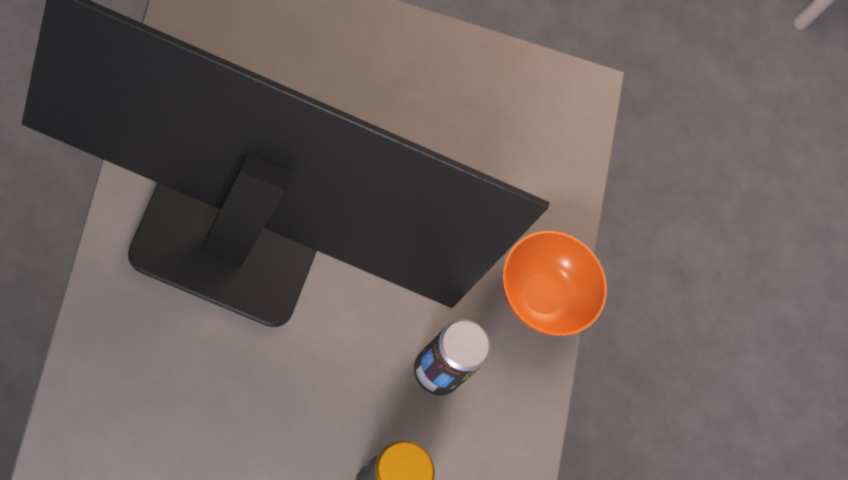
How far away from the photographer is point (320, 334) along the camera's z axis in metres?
2.310

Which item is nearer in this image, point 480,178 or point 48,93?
point 480,178

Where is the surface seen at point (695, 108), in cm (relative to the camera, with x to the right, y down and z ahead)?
(53.0, -25.7, 356.3)

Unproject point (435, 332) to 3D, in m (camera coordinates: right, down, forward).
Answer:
(0.015, 0.119, 2.355)

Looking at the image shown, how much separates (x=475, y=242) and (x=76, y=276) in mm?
515

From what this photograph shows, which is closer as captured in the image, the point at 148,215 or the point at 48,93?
the point at 48,93

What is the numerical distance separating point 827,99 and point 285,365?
5.726 feet

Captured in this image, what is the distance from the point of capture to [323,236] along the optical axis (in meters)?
2.199

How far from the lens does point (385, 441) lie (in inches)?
89.99

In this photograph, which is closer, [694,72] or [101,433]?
[101,433]

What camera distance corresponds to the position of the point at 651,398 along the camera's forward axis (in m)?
3.322

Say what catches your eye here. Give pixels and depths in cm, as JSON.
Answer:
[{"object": "bowl", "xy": [554, 283], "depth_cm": 242.3}]

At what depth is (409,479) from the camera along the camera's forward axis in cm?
216.1

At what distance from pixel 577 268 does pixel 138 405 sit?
2.003 ft

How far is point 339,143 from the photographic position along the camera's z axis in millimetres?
1972

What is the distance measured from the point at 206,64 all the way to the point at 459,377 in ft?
1.830

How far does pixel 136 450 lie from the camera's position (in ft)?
7.198

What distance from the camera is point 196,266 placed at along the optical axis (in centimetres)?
228.4
